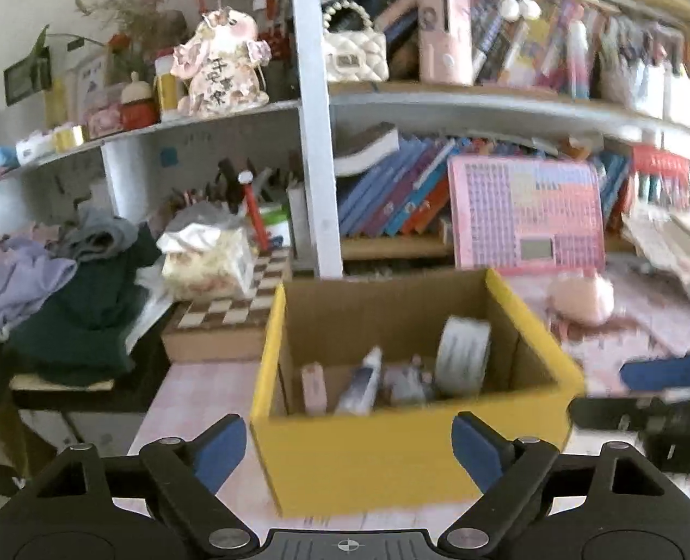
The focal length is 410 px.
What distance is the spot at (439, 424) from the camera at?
~24.9 centimeters

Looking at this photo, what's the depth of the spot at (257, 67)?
~57.0 centimeters

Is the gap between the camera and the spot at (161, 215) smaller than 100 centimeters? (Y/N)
Y

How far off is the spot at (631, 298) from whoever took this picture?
~58.5 centimeters

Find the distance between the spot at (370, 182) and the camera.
~72.9 centimeters

